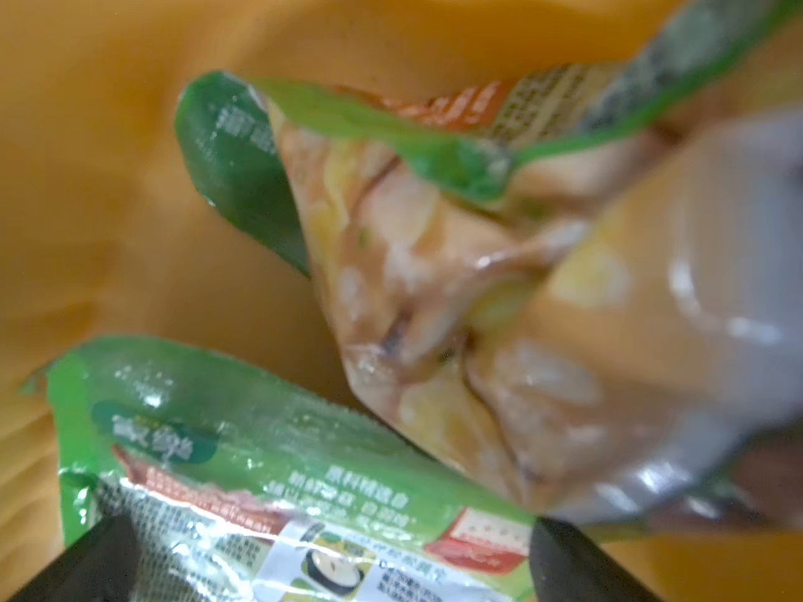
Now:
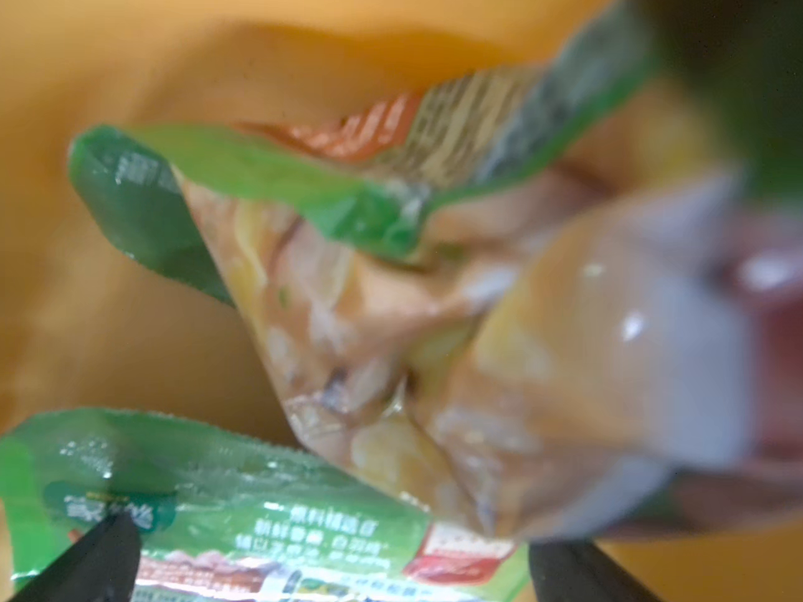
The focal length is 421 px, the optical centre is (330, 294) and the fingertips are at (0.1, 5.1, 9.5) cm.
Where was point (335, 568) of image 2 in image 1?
[357, 530]
